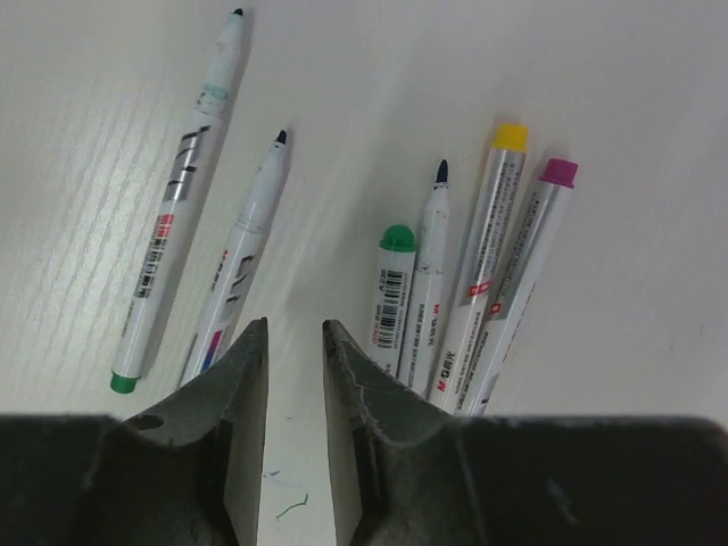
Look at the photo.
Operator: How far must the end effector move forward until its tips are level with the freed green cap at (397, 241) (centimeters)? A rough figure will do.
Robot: 3
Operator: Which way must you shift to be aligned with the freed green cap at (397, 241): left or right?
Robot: right
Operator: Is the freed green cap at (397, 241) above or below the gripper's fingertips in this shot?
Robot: above
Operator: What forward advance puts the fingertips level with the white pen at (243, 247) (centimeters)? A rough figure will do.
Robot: 3
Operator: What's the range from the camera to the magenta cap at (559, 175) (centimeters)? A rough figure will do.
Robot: 15
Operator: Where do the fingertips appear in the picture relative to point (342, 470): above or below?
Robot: above
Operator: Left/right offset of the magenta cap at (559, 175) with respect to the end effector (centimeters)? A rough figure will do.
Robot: right: 8
